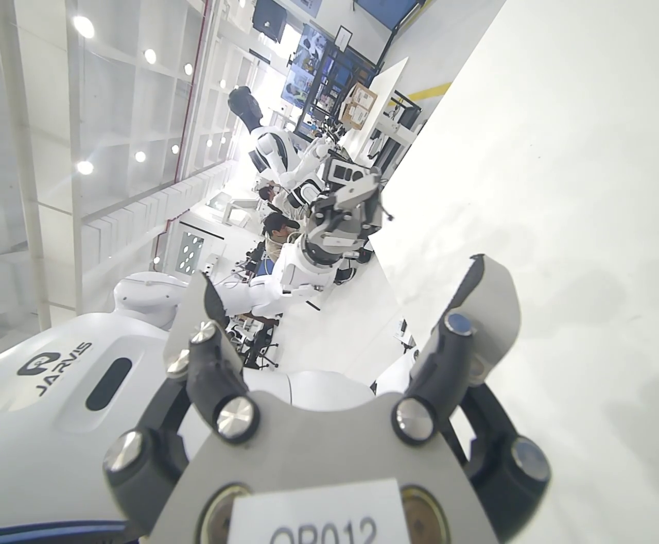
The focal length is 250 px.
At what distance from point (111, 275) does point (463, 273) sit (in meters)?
5.84

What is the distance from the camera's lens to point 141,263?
4787mm

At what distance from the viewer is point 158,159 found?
14.570 feet

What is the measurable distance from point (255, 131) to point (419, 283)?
1.67 m

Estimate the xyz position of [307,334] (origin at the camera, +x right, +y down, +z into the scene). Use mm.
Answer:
(-347, 992, 3108)

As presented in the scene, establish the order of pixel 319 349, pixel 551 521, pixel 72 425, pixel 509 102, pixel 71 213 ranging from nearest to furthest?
pixel 551 521 → pixel 72 425 → pixel 509 102 → pixel 319 349 → pixel 71 213

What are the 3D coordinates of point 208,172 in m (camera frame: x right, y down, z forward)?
(-2.848, -1.980, 5.194)

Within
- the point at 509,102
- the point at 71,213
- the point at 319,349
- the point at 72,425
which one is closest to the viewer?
the point at 72,425

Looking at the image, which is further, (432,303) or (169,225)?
(169,225)

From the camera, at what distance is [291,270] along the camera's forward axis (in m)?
0.38

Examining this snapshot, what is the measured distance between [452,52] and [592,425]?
2732 millimetres

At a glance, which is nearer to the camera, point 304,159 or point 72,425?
point 72,425

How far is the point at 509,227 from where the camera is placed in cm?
27.6

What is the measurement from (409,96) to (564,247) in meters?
3.02

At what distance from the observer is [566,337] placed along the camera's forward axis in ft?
0.63

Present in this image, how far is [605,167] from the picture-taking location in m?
0.21

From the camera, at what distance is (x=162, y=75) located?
385.6cm

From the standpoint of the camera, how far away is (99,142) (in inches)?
132.60

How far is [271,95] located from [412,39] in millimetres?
3124

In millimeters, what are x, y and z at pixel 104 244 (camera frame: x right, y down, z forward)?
(-3843, -254, 3789)

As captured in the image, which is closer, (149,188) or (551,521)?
(551,521)

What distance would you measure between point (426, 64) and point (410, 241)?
115.00 inches

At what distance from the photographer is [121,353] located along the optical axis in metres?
0.34
